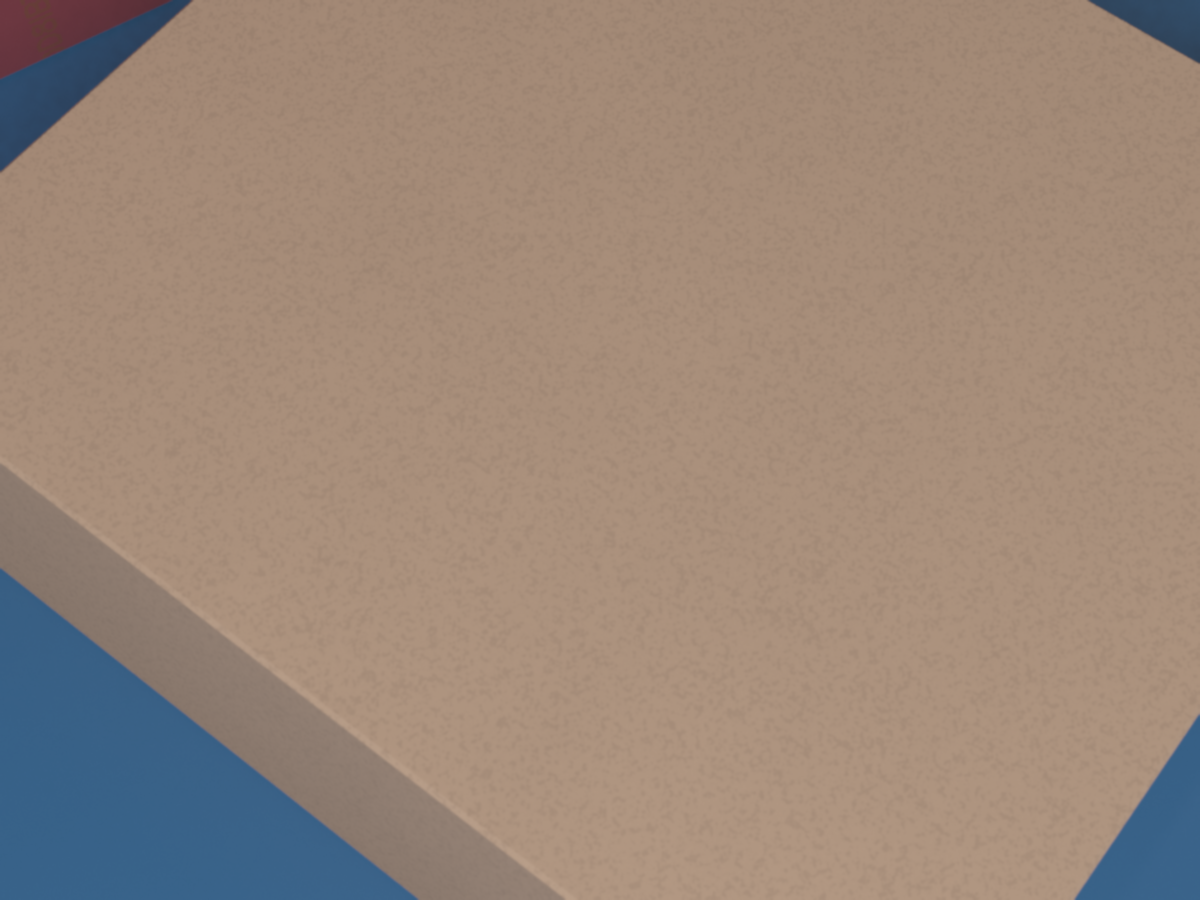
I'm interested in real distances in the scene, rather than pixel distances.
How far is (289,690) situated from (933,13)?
0.160 m

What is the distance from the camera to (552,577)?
11.82 inches

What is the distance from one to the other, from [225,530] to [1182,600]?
0.142 m

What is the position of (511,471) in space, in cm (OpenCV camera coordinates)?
(-1.3, 0.3, 30.8)

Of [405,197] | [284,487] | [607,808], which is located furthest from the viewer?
[405,197]

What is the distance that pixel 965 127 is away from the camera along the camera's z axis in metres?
0.339

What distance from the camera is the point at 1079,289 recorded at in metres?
0.324

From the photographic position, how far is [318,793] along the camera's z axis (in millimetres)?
341

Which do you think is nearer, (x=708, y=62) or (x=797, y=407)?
(x=797, y=407)

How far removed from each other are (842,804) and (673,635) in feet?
0.113

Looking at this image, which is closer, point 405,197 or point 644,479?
point 644,479

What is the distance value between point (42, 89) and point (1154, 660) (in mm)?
265

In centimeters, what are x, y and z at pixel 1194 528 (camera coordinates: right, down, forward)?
(8.9, 1.2, 30.5)

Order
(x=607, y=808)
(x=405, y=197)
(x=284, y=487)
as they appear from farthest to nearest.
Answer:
(x=405, y=197) > (x=284, y=487) > (x=607, y=808)

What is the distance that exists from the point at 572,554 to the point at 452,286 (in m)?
0.051

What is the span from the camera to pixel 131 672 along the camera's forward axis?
373 mm

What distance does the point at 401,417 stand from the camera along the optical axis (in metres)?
0.312

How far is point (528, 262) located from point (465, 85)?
0.037m

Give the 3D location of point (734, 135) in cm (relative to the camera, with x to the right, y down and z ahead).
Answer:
(2.2, -5.2, 33.8)

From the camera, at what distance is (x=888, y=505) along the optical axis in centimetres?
30.6

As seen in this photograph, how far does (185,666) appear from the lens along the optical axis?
0.334m

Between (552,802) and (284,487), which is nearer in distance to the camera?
(552,802)

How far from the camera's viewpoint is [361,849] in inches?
13.91
